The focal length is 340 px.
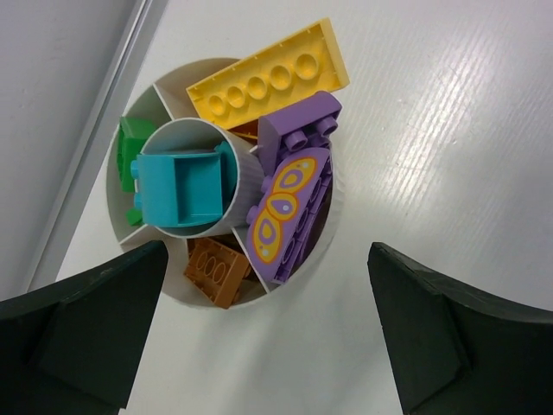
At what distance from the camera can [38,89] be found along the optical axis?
1.056ft

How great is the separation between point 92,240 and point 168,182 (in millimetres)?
240

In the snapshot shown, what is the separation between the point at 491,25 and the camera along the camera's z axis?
0.24 metres

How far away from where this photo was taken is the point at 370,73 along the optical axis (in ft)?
0.86

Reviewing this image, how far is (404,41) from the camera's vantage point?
0.834 feet

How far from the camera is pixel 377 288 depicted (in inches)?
5.42

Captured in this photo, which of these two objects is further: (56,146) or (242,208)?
(56,146)

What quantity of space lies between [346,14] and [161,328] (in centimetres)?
31.5

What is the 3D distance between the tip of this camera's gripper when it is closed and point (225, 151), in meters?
0.06

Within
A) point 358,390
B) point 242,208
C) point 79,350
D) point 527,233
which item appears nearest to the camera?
point 79,350

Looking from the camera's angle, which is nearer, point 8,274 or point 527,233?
point 527,233

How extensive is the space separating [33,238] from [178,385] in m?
0.24

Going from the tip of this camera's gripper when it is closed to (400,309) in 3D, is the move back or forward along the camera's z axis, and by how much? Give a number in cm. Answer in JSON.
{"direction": "back", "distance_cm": 3.9}

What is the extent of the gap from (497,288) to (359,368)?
11.7cm

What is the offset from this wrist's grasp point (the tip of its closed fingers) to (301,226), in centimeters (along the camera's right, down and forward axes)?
(1.7, -0.9, 0.9)

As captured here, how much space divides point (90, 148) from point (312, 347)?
0.995ft

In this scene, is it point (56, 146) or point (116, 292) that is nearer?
point (116, 292)

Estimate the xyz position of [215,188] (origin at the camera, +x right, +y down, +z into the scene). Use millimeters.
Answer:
(-30, -11, 160)

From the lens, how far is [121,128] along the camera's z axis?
0.21 meters

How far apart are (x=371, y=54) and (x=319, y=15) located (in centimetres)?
5.6

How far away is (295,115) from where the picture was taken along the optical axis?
5.77 inches

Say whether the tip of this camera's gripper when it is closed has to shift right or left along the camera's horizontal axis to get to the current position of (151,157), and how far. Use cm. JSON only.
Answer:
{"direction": "left", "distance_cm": 4.9}

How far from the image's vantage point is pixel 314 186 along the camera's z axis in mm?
147

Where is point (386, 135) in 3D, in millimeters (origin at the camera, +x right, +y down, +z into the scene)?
(82, -59, 257)

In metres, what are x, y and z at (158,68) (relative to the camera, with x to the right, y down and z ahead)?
(-0.114, -0.135, 0.316)

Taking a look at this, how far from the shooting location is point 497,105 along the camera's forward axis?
9.29 inches

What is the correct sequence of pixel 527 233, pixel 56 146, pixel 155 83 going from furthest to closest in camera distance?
1. pixel 56 146
2. pixel 527 233
3. pixel 155 83
